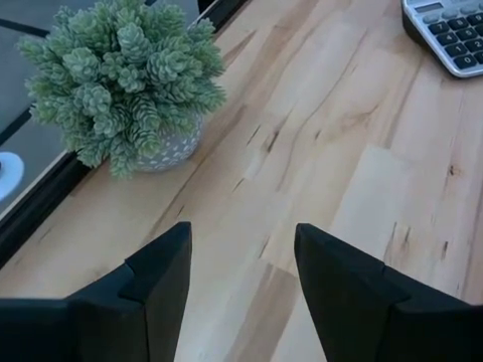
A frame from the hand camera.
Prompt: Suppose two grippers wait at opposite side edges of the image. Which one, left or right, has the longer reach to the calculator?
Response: Left.

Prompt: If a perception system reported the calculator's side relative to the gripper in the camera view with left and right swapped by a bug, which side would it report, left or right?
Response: Left.

